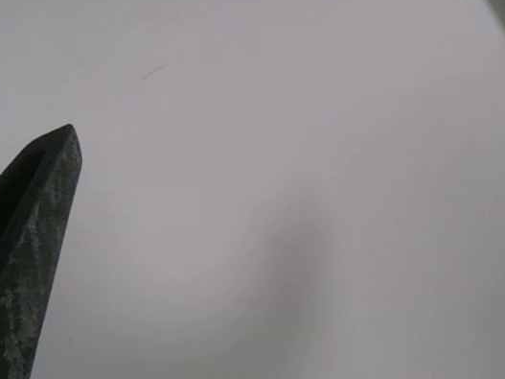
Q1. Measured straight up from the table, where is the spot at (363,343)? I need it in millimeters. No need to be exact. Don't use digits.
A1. Zero millimetres.

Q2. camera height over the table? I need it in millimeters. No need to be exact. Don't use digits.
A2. Two hundred thirty-three millimetres.

